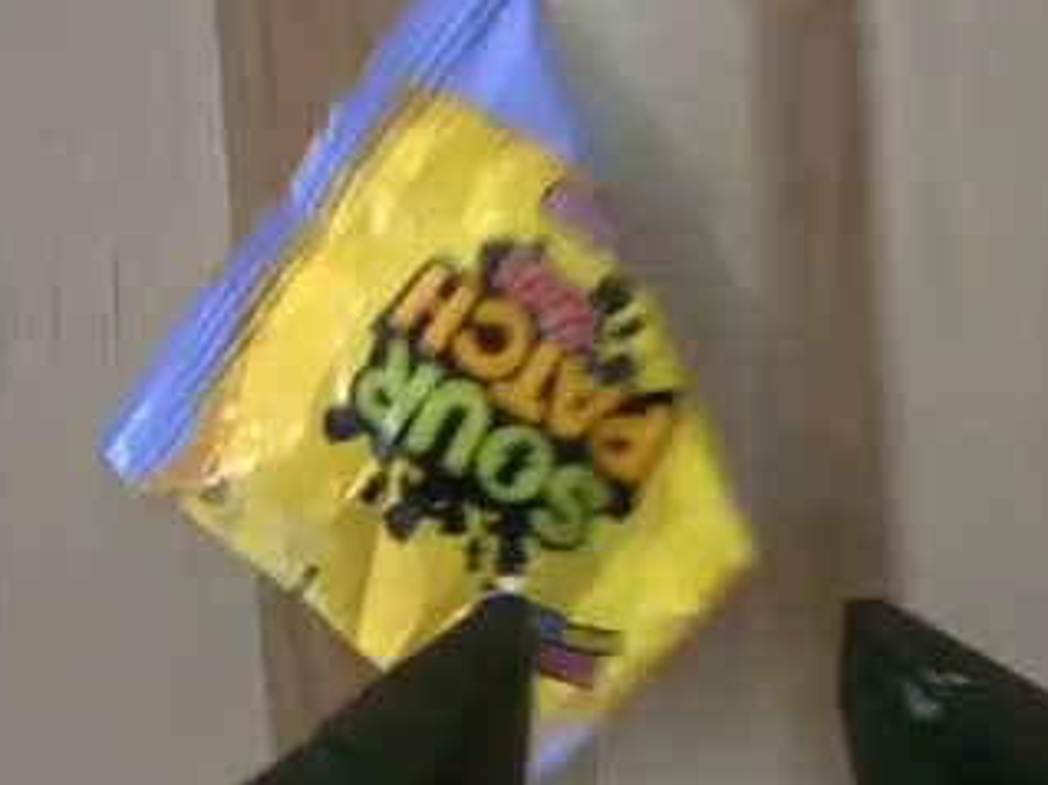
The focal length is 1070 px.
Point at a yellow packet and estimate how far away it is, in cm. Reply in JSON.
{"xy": [446, 476], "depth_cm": 13.1}
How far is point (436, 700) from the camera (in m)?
0.079
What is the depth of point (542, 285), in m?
0.132
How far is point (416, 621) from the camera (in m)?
0.136
